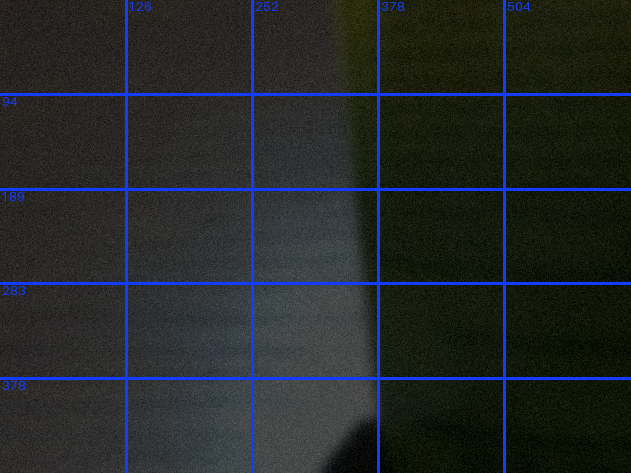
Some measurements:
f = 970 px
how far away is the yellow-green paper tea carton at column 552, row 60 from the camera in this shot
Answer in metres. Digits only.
0.071
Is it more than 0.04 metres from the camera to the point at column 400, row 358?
Yes.
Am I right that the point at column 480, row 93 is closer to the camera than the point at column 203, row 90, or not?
Yes.
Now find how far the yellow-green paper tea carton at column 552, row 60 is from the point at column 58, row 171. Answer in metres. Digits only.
0.120
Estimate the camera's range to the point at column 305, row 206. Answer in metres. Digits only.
0.165
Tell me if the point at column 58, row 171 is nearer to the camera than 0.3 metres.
Yes.
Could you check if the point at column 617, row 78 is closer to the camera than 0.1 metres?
Yes.
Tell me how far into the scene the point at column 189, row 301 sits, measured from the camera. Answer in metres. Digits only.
0.175
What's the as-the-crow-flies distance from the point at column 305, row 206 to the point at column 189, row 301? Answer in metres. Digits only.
0.027
